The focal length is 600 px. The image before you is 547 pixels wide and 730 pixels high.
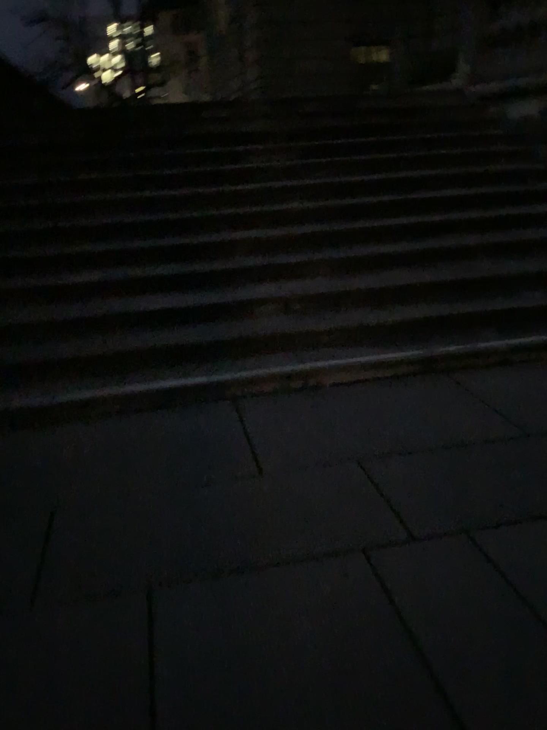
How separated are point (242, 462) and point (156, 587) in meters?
0.84

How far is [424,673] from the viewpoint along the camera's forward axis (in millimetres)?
1616

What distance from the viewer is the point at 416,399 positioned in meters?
3.34

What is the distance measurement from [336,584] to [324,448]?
0.94 metres

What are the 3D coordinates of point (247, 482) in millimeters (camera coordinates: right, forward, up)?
(-103, 2545, -527)

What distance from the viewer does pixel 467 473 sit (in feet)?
8.39

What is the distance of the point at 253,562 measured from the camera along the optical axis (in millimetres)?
2055

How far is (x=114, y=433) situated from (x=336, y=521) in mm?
1315

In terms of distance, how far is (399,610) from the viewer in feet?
6.00

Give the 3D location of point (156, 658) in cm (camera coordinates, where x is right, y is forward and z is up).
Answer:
(-32, 168, -84)

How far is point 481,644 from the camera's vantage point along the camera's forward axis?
1697 mm

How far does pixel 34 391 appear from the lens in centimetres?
334

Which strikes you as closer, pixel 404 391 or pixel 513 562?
pixel 513 562

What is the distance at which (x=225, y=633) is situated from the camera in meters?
1.76

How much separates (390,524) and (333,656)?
2.14ft

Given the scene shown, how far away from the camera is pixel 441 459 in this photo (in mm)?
2682

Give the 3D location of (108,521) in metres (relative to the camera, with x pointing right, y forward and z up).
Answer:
(-0.62, 2.29, -0.63)

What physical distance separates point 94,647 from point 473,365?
2.78 m

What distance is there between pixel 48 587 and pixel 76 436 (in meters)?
1.14
